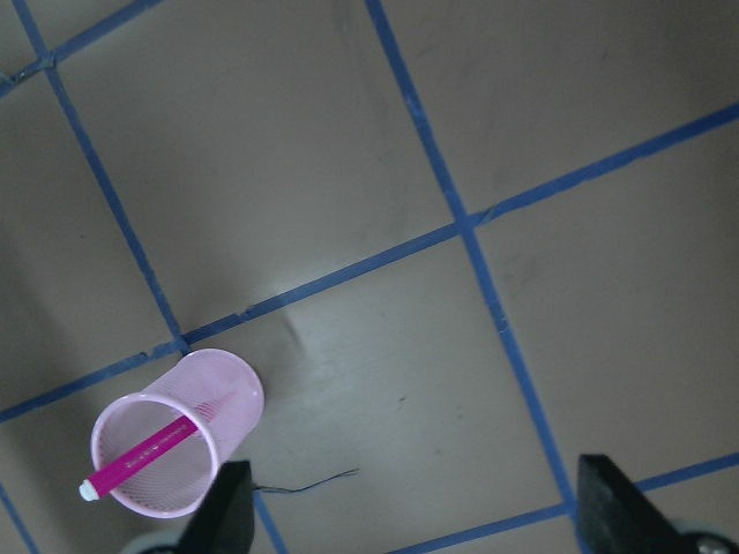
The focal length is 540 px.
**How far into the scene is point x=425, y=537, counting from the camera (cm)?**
Its depth is about 45.1 cm.

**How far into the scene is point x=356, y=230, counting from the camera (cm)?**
Its depth is about 40.3 cm.

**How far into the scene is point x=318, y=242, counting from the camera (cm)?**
Its depth is about 41.0 cm.

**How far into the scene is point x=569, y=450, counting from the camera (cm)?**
Its depth is about 41.7 cm.

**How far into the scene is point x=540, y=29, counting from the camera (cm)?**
Its depth is about 35.6 cm.

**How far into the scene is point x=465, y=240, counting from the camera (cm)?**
Its depth is about 39.4 cm.

